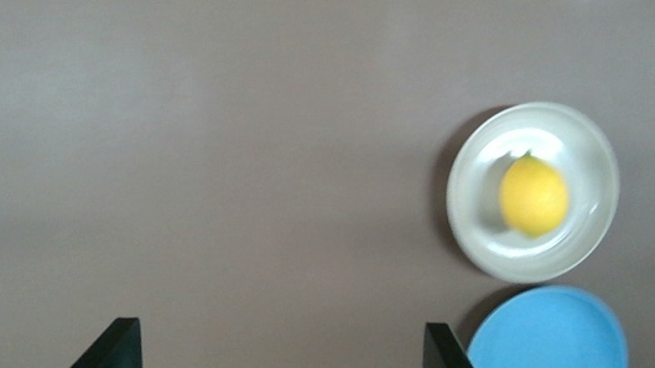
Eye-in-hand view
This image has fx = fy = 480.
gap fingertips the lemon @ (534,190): 40cm.
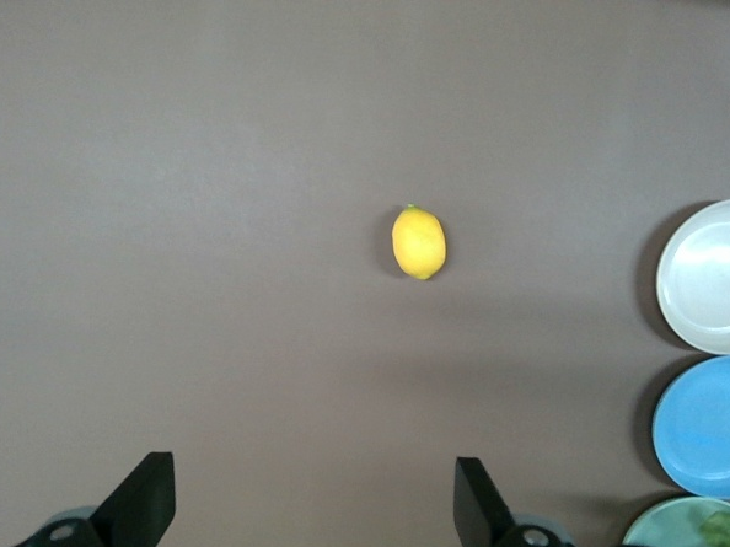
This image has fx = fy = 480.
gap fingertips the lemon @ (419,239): 43cm.
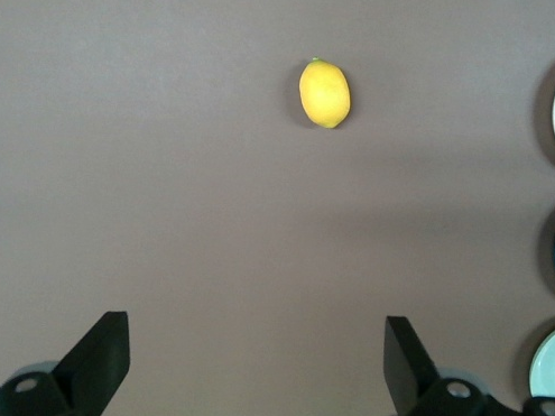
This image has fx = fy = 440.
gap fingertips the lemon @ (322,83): 43cm.
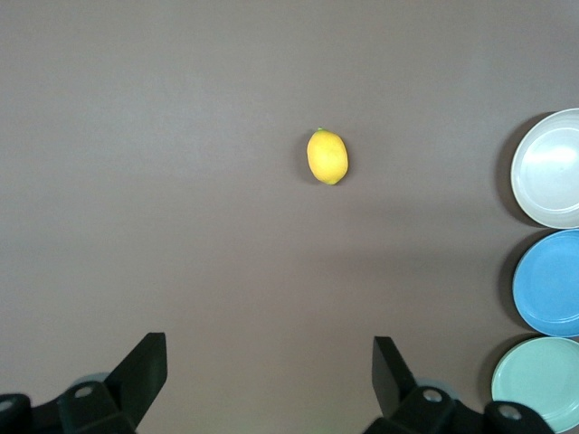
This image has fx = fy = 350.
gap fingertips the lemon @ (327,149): 43cm.
